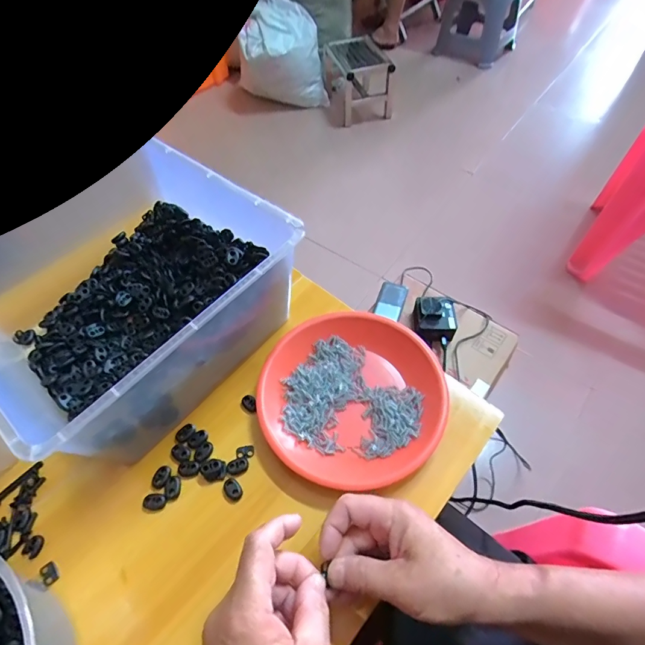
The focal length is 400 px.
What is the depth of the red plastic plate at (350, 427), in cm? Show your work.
Edge pixels: (256, 401), (449, 401)
True size ≈ 20.7 cm
Apparent size = 449 - 256 = 193 px
Depth = focal length * true size / apparent size = 400 * 20.7 / 193 = 42.9 cm
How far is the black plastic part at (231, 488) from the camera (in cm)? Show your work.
Edge pixels: (233, 477), (233, 502)
True size ≈ 2.5 cm
Apparent size = 502 - 477 = 25 px
Depth = focal length * true size / apparent size = 400 * 2.5 / 25 = 40.0 cm
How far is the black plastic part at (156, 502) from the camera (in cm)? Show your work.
Edge pixels: (142, 502), (167, 502)
True size ≈ 2.4 cm
Apparent size = 167 - 142 = 25 px
Depth = focal length * true size / apparent size = 400 * 2.4 / 25 = 38.4 cm
